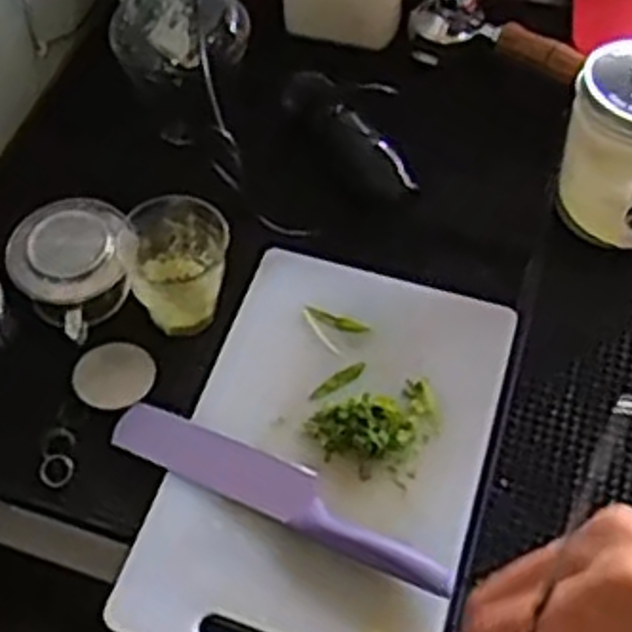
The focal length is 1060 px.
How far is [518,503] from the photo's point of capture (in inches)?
27.87

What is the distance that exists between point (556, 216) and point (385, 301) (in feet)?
0.494

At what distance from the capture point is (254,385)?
29.28 inches

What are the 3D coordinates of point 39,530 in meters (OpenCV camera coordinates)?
(-0.178, 0.134, 0.697)

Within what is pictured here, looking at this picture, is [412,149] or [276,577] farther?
[412,149]

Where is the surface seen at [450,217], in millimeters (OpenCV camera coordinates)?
(100, -75, 798)

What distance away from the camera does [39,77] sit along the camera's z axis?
90.3 cm

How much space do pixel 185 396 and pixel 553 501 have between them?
24.8 cm

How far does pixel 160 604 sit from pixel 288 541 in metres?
0.085

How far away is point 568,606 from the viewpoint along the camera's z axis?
35.1cm

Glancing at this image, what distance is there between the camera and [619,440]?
731mm

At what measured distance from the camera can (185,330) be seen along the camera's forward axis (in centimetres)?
77.2

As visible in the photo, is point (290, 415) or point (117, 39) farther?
point (117, 39)

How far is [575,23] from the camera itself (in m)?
1.011

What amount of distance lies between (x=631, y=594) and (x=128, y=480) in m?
0.425

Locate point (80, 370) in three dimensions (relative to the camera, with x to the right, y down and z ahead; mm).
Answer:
(-166, 37, 753)

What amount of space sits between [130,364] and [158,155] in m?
0.197

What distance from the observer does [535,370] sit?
74.8 cm

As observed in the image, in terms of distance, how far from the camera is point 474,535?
689 millimetres

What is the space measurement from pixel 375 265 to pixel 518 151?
0.518 feet
